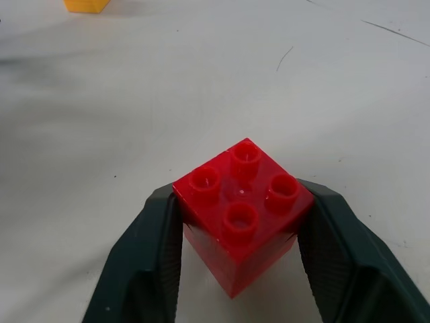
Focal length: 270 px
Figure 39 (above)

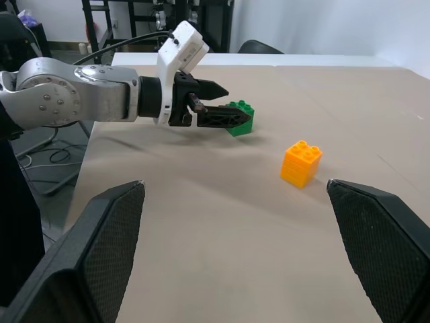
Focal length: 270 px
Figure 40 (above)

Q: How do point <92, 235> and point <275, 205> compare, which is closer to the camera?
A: point <92, 235>
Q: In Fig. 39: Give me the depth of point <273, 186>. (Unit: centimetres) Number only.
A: 8.0
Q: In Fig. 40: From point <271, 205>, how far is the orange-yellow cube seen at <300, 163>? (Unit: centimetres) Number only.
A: 5.7
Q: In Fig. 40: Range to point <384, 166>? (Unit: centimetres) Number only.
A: 34.0
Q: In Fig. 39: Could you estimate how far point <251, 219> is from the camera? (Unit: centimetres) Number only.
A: 7.2
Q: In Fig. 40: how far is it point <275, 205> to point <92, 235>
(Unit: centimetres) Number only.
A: 23.1
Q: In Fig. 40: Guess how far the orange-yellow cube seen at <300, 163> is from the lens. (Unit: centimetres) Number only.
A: 28.5
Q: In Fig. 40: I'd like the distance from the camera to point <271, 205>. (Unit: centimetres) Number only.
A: 27.0
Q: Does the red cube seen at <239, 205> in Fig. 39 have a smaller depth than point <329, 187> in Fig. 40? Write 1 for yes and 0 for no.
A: 1
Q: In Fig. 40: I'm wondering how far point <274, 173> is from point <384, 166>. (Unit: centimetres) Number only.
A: 15.1
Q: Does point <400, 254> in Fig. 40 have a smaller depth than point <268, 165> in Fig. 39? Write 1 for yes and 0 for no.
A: 1
